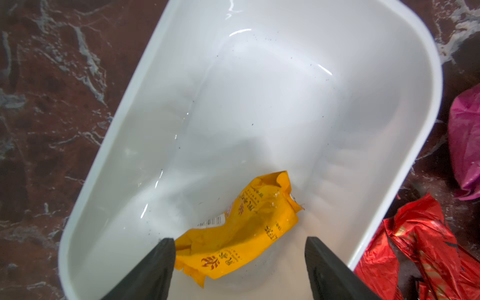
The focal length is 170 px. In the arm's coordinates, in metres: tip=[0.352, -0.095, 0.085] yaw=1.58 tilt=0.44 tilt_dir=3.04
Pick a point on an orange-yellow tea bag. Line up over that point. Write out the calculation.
Orange-yellow tea bag: at (214, 250)
Where the gripper would land: (237, 222)
Gap right in the image ≈ -0.018 m
Gap up in the image ≈ -0.020 m
Image right, in the arm's axes = (cos(yaw), sin(yaw)) = (cos(1.58), sin(1.58)) = (-0.009, 1.000)
Image up, in the arm's axes = (-sin(yaw), cos(yaw)) = (-1.000, -0.009)
Move = gap right * image right + gap up * image up = -0.018 * (-0.009, 1.000) + (-0.020) * (-1.000, -0.009) = (0.020, -0.018) m
New position = tip + move = (0.352, -0.095) + (0.020, -0.018) = (0.372, -0.113) m
Length of the move = sqrt(0.020^2 + (-0.018)^2) = 0.027 m
Lined up to begin with (within 0.02 m)? 0.027 >= 0.02, so no
